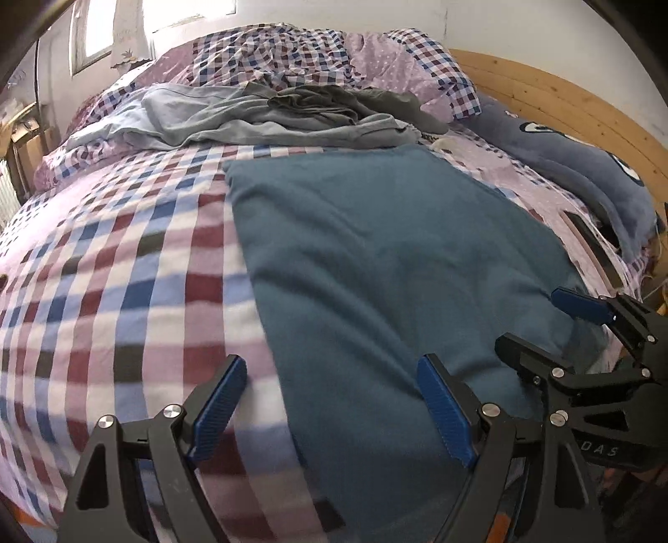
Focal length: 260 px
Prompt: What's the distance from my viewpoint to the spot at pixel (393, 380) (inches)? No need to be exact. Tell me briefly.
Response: 4 inches or so.

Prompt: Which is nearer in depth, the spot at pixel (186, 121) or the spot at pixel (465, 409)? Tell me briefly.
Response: Closer: the spot at pixel (465, 409)

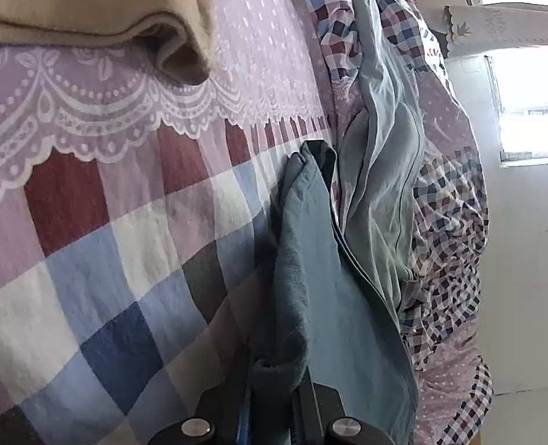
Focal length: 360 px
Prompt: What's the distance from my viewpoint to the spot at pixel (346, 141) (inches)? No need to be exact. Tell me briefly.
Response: 21 inches or so.

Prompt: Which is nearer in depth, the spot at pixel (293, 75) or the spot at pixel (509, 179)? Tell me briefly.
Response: Closer: the spot at pixel (293, 75)

